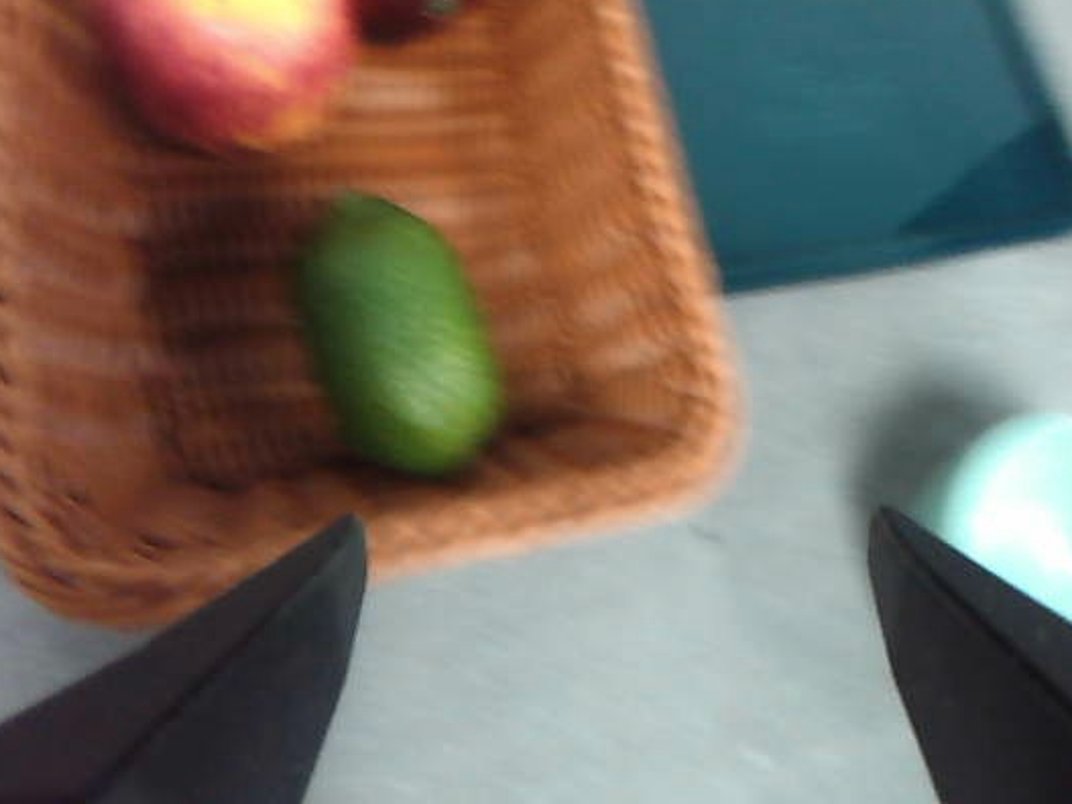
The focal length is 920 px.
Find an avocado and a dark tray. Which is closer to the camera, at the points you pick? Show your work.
Avocado: at (397, 334), depth ≈ 25.5 cm
Dark tray: at (841, 94), depth ≈ 42.0 cm
Comparison: 25.5 < 42.0
Closer: avocado
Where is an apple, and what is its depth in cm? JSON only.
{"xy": [222, 15], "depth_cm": 24.8}
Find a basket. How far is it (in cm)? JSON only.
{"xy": [647, 216], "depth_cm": 29.8}
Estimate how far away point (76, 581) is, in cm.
21.1
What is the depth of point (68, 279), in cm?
24.5
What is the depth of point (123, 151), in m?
0.287
